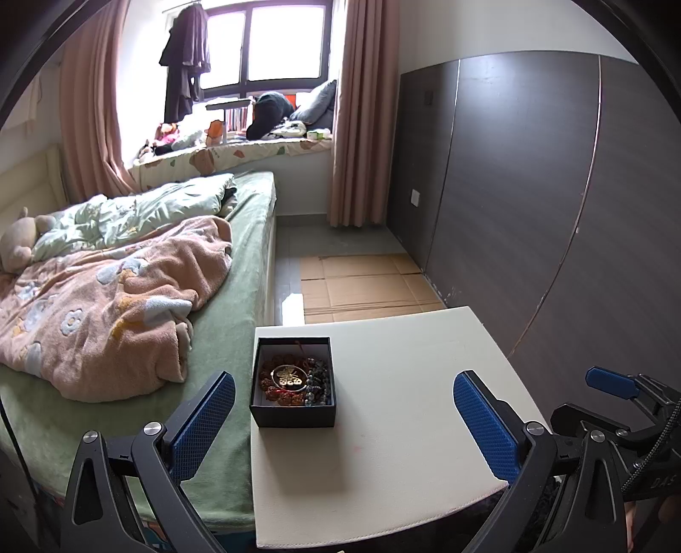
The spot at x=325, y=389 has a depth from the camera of 34 centimeters.
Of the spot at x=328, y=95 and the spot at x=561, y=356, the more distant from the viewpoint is the spot at x=328, y=95.
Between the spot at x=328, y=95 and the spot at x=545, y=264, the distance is 179 centimeters.
